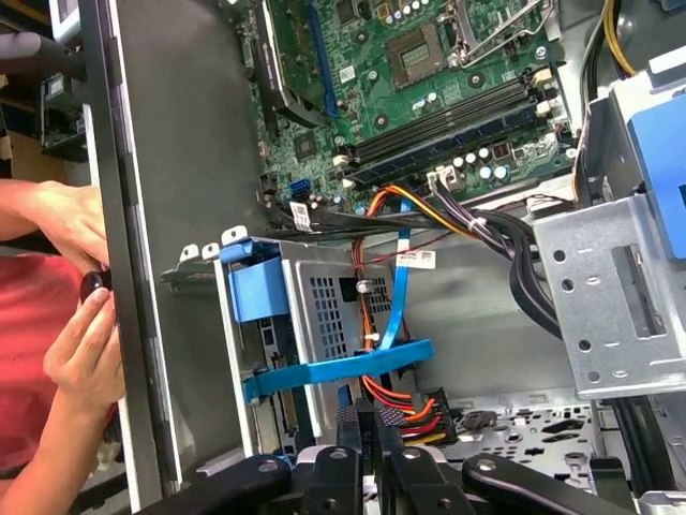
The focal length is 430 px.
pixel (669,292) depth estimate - 5.0 inches
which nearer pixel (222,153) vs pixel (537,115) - Pixel (537,115)
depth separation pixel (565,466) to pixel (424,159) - 4.5 inches
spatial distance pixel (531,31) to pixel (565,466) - 9.8 inches
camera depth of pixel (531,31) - 10.5 inches
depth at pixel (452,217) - 9.9 inches
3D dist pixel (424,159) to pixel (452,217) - 2.7 inches
